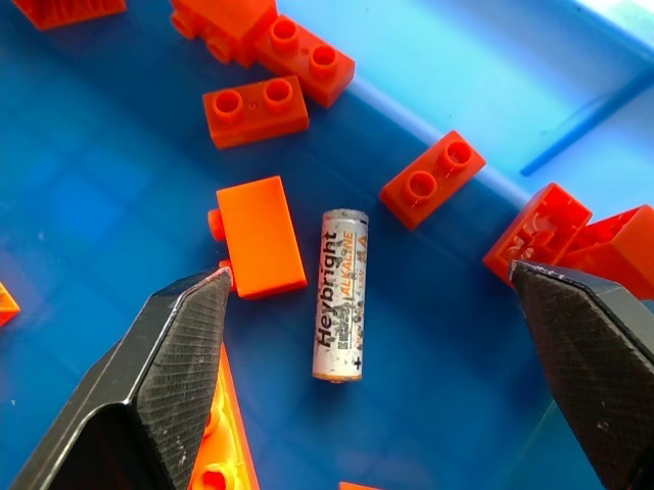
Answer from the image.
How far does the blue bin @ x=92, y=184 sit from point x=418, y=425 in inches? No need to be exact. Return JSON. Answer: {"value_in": 5}
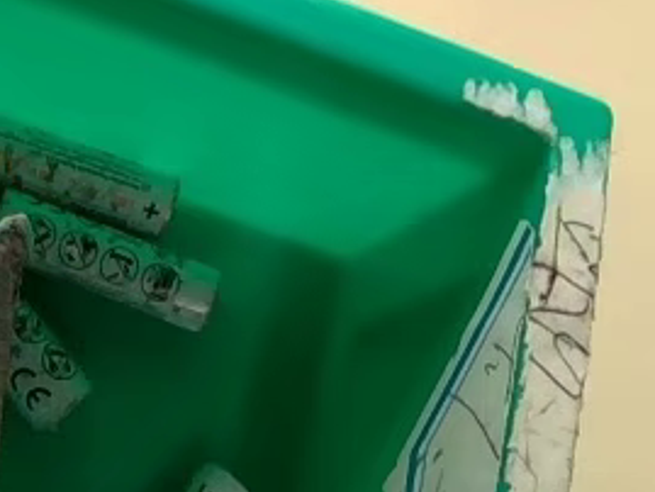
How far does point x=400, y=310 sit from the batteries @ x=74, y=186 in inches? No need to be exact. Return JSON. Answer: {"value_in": 3}
